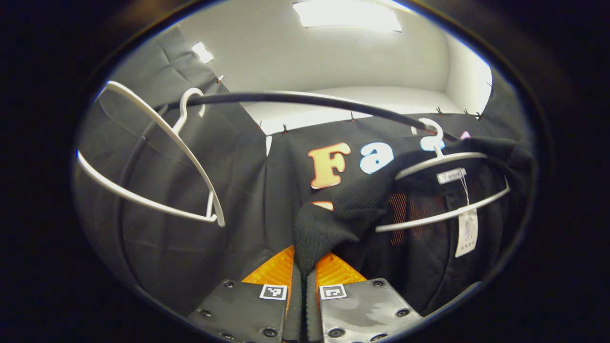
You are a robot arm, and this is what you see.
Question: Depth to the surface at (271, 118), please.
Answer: 1.302 m

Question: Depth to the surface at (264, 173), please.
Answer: 1.020 m

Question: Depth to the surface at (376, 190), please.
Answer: 0.154 m

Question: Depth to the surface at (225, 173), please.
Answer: 0.703 m

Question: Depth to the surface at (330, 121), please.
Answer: 1.041 m

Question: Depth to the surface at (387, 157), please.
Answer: 0.757 m

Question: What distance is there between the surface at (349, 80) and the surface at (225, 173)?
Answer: 1.585 m

